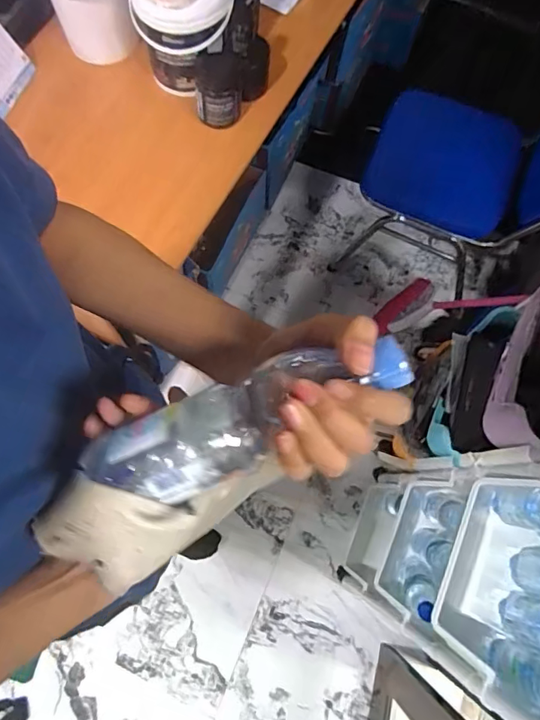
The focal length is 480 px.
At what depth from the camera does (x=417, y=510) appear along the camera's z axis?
126.5cm

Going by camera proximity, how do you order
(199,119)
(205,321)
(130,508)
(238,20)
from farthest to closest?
(199,119)
(238,20)
(205,321)
(130,508)

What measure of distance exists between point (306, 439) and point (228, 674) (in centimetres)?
155.2

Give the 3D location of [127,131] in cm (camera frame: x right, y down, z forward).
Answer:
(-34.3, -54.4, 109.1)

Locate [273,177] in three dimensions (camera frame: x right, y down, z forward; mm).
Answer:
(4, -781, 2029)

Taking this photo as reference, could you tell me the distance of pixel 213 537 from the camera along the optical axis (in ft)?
5.194

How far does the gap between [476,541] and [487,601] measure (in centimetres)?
9.7

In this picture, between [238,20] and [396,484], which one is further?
[396,484]

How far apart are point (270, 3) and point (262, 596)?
5.696ft

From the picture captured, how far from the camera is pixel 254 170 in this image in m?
1.651

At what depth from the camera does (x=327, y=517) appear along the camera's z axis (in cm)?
165.9

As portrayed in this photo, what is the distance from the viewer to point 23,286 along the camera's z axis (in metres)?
0.319

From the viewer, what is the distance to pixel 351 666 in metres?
1.550

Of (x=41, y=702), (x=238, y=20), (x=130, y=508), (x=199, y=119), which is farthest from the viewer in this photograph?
(x=41, y=702)

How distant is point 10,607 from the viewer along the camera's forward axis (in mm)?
368

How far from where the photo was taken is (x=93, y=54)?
3.467 ft

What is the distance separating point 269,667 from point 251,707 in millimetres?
126

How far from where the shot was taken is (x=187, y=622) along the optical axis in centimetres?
153.5

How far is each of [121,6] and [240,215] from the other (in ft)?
2.796

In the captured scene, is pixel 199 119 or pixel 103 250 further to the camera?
pixel 199 119

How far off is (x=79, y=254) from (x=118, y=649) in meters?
1.544

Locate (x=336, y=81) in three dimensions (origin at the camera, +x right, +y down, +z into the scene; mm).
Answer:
(254, -1114, 1908)

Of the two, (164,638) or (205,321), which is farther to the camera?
(164,638)
